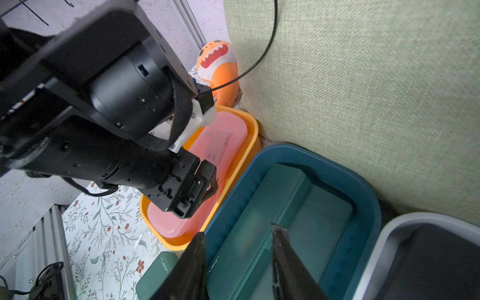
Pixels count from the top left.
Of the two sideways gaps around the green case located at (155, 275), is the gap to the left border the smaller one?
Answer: yes
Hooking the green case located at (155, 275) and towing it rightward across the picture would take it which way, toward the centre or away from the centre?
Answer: toward the centre
